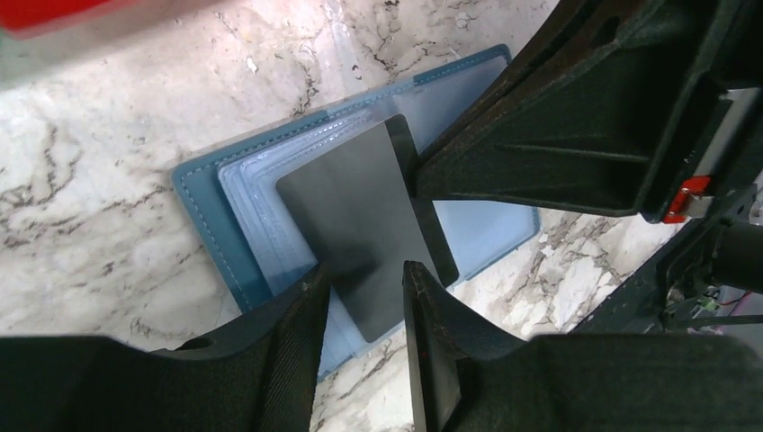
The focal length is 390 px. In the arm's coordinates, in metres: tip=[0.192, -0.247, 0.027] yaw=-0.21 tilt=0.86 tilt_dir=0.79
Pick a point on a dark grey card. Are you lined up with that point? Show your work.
Dark grey card: pixel (369, 229)
Going straight down, the gripper lands at: (352, 262)
Offset right in the picture ≈ 0.007 m
Offset up in the picture ≈ 0.014 m
Picture right, in the arm's axes = (cos(yaw), sin(yaw)) = (cos(-0.21), sin(-0.21)) = (0.978, -0.208)
Picture up, in the arm's axes = (-sin(yaw), cos(yaw)) = (0.208, 0.978)
Move = offset right * picture right + offset up * picture up = 0.007 * (0.978, -0.208) + 0.014 * (0.208, 0.978) = (0.010, 0.012) m
Target = tip + move = (0.192, -0.247) + (0.010, 0.012) = (0.202, -0.235) m
Length of the move = sqrt(0.010^2 + 0.012^2) = 0.016 m
Lined up (within 0.02 m)? 0.016 < 0.02, so yes
